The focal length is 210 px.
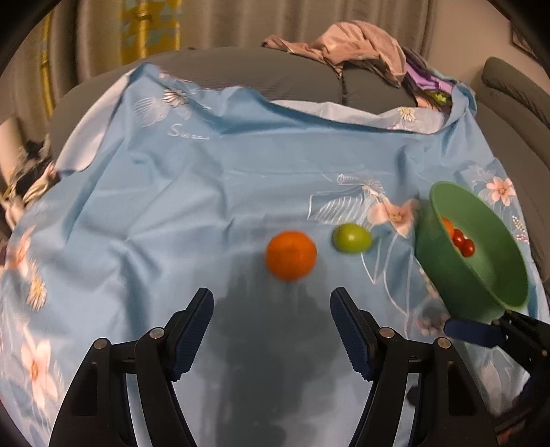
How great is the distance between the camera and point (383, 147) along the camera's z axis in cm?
41.4

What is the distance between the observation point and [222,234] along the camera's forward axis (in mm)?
201

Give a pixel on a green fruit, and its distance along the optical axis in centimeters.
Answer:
(351, 238), 20.7 centimeters

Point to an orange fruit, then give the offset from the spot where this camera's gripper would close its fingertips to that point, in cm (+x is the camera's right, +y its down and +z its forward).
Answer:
(290, 255), offset (1.4, -1.8, 4.6)

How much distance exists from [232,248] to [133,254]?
0.10 meters

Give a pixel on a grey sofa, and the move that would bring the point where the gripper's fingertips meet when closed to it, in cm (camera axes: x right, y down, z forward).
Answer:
[292, 79], offset (4.2, -38.9, 25.5)

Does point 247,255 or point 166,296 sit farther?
point 247,255

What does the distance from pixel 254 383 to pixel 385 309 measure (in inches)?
5.50

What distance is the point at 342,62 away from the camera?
1.281ft

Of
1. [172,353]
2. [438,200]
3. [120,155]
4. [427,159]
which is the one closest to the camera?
[172,353]

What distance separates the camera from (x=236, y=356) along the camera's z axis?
0.489 feet

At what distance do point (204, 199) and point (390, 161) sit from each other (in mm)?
371

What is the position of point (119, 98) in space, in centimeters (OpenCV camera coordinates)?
(-31.0, -27.6, 27.1)

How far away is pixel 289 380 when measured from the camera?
0.14m

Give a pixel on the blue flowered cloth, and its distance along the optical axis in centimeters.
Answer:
[206, 192], 22.6 centimeters

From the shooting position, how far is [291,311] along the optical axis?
179 mm

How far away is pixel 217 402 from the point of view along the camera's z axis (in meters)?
0.12

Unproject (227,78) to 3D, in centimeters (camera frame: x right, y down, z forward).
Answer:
(-9.7, -32.3, 33.9)

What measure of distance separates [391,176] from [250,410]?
39.6cm

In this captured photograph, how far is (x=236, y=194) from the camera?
25.0 cm

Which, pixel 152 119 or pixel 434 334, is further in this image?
pixel 152 119
